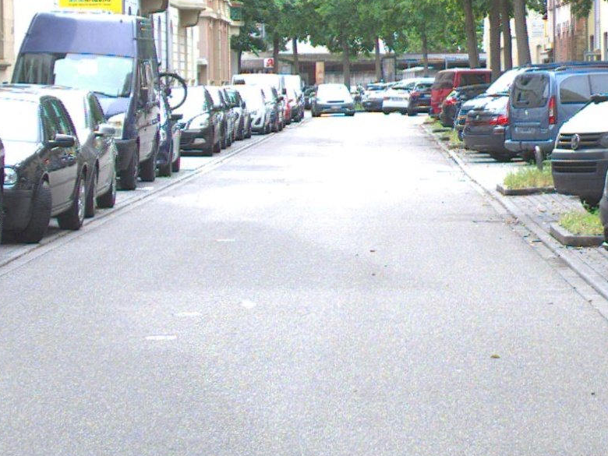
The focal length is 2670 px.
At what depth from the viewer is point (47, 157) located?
83.8ft

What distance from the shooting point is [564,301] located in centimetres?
1853

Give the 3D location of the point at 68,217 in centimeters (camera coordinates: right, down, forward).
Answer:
(-222, -9, 2529)

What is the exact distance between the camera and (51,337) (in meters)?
15.8

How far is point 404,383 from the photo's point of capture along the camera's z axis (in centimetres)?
1348

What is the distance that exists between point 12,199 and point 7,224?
252mm

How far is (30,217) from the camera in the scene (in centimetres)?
2511

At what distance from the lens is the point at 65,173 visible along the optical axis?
25.4 meters

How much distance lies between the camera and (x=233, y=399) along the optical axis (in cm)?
1291

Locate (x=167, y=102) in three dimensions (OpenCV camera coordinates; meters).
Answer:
(-2.02, -1.86, 39.86)

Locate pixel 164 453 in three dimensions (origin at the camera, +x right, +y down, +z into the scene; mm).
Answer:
(-572, 918, 11058)

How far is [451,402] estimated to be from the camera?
12.7m

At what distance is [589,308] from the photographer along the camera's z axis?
17970 millimetres
